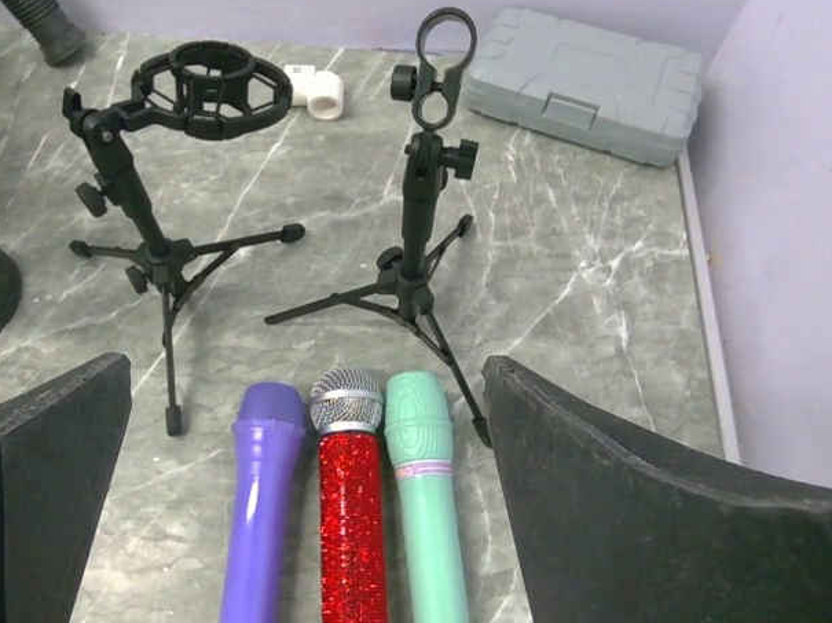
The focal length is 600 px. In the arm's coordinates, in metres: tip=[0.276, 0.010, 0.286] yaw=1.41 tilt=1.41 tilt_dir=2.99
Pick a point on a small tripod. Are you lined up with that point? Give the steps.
Small tripod: pixel (407, 266)
Going straight down, the gripper lands at: (340, 530)
Gap right in the picture ≈ 0.047 m
Gap up in the picture ≈ 0.154 m
Picture right, in the arm's axes = (cos(yaw), sin(yaw)) = (cos(1.41), sin(1.41)) = (0.160, 0.987)
Picture up, in the arm's axes = (-sin(yaw), cos(yaw)) = (-0.987, 0.160)
Move = gap right * picture right + gap up * picture up = 0.047 * (0.160, 0.987) + 0.154 * (-0.987, 0.160) = (-0.144, 0.071) m
Goal = tip + move = (0.276, 0.010) + (-0.144, 0.071) = (0.132, 0.081) m
Distance to move = sqrt((-0.144)^2 + 0.071^2) = 0.161 m
Lined up (within 0.02 m)? 0.161 >= 0.02, so no
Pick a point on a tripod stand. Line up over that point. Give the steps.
Tripod stand: pixel (212, 87)
Going straight down, the gripper lands at: (340, 530)
Gap right in the picture ≈ -0.070 m
Gap up in the picture ≈ 0.229 m
Picture right, in the arm's axes = (cos(yaw), sin(yaw)) = (cos(1.41), sin(1.41)) = (0.160, 0.987)
Picture up, in the arm's axes = (-sin(yaw), cos(yaw)) = (-0.987, 0.160)
Move = gap right * picture right + gap up * picture up = -0.070 * (0.160, 0.987) + 0.229 * (-0.987, 0.160) = (-0.237, -0.032) m
Goal = tip + move = (0.276, 0.010) + (-0.237, -0.032) = (0.039, -0.022) m
Distance to move = sqrt((-0.237)^2 + (-0.032)^2) = 0.239 m
Lined up to begin with (within 0.02 m)? 0.239 >= 0.02, so no
